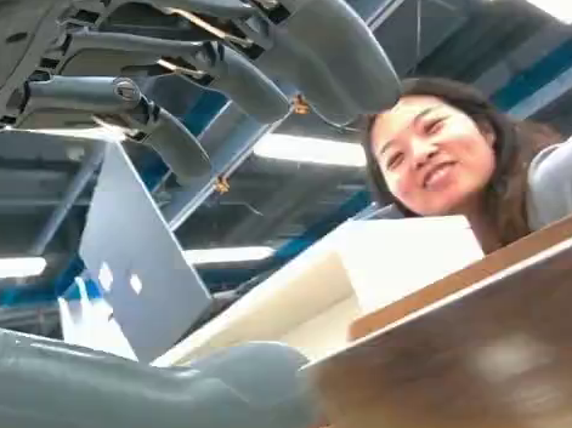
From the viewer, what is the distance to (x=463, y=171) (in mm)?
628

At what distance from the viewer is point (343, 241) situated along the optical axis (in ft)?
1.47

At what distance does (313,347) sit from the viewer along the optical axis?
2.259 feet

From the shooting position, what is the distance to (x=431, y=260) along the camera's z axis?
1.617ft
